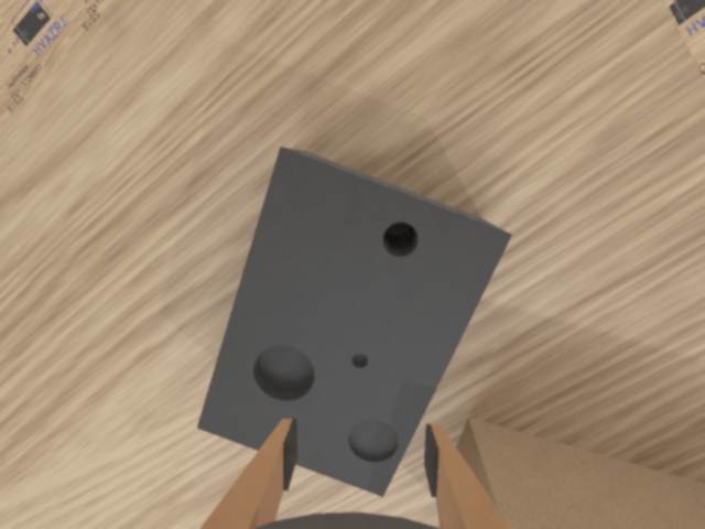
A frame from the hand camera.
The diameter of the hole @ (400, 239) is 1.8 cm.
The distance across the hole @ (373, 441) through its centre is 3.0 cm.
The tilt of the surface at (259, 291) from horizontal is 0°.
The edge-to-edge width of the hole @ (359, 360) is 0.9 cm.
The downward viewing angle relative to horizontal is 75°.
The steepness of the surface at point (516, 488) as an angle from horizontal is 90°.
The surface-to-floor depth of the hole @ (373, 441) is 0.5 cm.
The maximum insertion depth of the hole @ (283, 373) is 1.2 cm.
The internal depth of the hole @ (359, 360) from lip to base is 0.5 cm.
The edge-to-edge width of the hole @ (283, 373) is 3.6 cm.
